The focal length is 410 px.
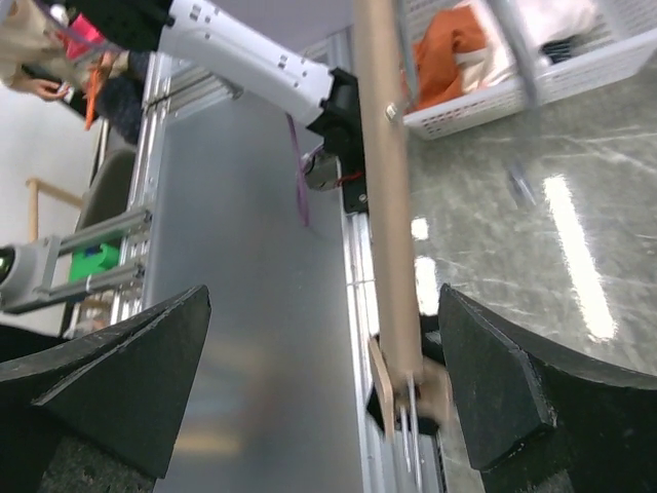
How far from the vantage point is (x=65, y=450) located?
0.235 ft

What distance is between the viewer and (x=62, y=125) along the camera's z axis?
75.25 inches

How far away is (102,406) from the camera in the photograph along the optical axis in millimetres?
82

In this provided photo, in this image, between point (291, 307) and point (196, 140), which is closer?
point (291, 307)

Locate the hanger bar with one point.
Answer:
[390, 205]

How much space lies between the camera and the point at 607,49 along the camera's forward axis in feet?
1.369

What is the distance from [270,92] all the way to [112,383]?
0.459 metres

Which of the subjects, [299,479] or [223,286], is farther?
[223,286]

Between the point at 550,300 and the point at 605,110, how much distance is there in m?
0.254

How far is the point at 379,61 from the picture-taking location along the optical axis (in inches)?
5.31

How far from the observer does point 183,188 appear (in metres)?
0.811

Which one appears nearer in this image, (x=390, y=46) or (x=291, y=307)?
(x=390, y=46)

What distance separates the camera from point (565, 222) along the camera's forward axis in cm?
47.6

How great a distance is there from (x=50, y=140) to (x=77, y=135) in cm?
15.3

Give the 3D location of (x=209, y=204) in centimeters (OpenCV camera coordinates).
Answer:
(-23.7, -7.4, 75.9)

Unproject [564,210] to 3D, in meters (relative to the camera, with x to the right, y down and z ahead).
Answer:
(0.274, -0.041, 0.481)

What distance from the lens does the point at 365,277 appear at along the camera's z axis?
56.3 cm

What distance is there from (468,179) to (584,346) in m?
0.248
